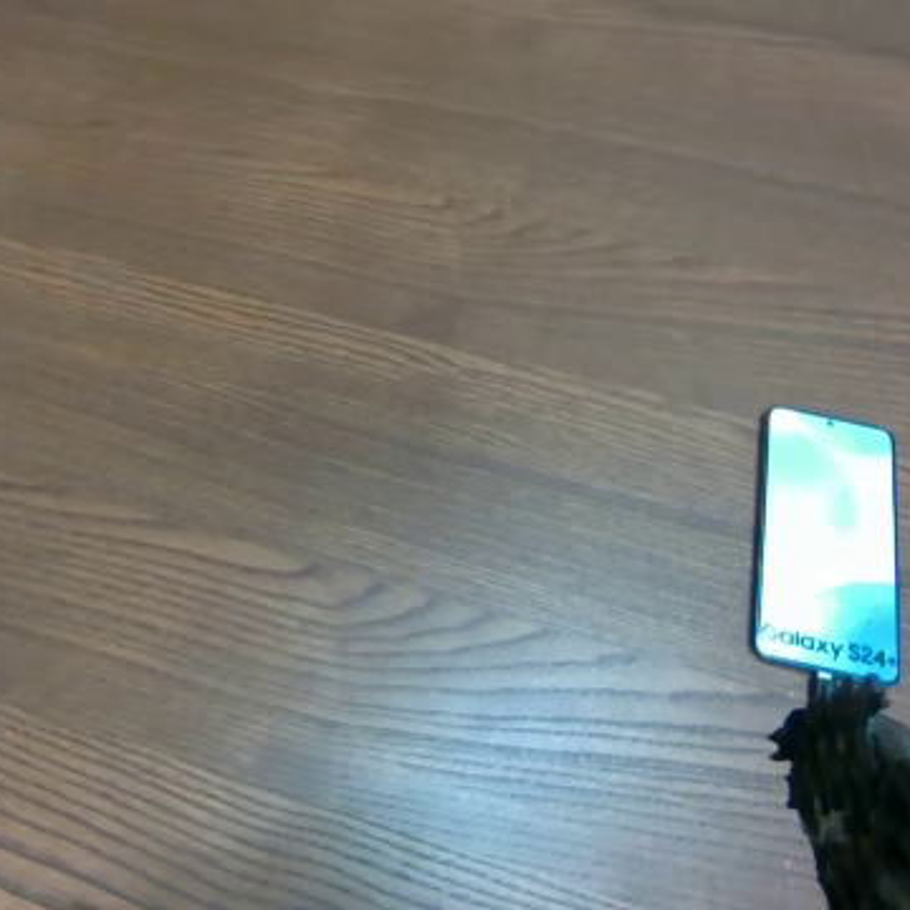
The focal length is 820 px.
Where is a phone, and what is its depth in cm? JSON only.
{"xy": [830, 484], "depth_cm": 48.0}
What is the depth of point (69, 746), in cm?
41.9
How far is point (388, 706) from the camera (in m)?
0.429
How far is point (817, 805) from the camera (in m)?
0.083
